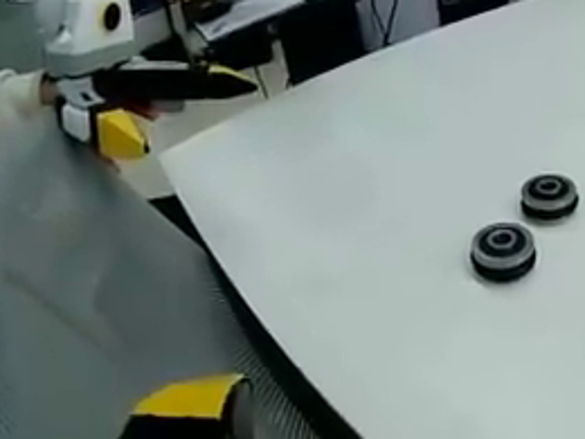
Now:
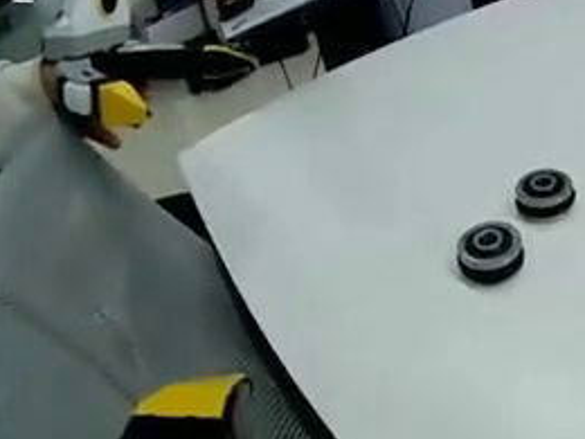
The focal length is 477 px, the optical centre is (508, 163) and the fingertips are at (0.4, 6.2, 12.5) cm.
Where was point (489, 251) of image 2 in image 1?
[503, 250]
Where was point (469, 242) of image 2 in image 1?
[482, 240]
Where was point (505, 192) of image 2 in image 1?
[508, 196]
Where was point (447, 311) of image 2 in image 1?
[461, 310]
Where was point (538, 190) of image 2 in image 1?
[544, 193]
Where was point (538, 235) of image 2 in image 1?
[546, 236]
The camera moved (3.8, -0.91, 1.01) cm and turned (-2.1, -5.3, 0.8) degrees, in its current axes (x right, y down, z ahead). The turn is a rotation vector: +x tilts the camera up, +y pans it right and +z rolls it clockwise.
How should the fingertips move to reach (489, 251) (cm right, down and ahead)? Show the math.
Match in image 1: (503, 250)
Lens distortion: small
Without the rotation = (503, 250) rotated by (2.1, 5.3, -0.8) degrees = (548, 232)
Shift in x = 548 − 489 = 59 px
Pixels from centre = 548 − 508 = 40 px
Depth = (focal length × move right − pixels from centre × move ahead) ÷ shift = (477 × 3.8 − 40 × 1.01) ÷ 59 = (1812.6 − 40.4) ÷ 59 = 1772.2 ÷ 59 = 30.0 cm
Right of the camera = (x − centre x) × depth ÷ focal length = (489 − 508) × 30.0 ÷ 477 = -1.2 cm
Down from the camera = (y − centre y) × depth ÷ focal length = (251 − 163) × 30.0 ÷ 477 = 5.5 cm
Offset = (right, down, depth) − fingertips = (-1.2, 5.5, 30.0) − (0.4, 6.2, 12.5) = (-1.6, -0.7, 17.5) cm
Between the fingers? no
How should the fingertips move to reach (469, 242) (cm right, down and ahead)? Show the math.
Match in image 1: (482, 240)
Lens distortion: small
Without the rotation = (482, 240) rotated by (2.1, 5.3, -0.8) degrees = (527, 222)
Shift in x = 527 − 469 = 58 px
Pixels from centre = 527 − 508 = 19 px
Depth = (focal length × move right − pixels from centre × move ahead) ÷ shift = (477 × 3.8 − 19 × 1.01) ÷ 58 = (1812.6 − 19.19) ÷ 58 = 1793.41 ÷ 58 = 30.9 cm
Right of the camera = (x − centre x) × depth ÷ focal length = (469 − 508) × 30.9 ÷ 477 = -2.5 cm
Down from the camera = (y − centre y) × depth ÷ focal length = (242 − 163) × 30.9 ÷ 477 = 5.1 cm
Offset = (right, down, depth) − fingertips = (-2.5, 5.1, 30.9) − (0.4, 6.2, 12.5) = (-2.9, -1.1, 18.4) cm
Between the fingers? no
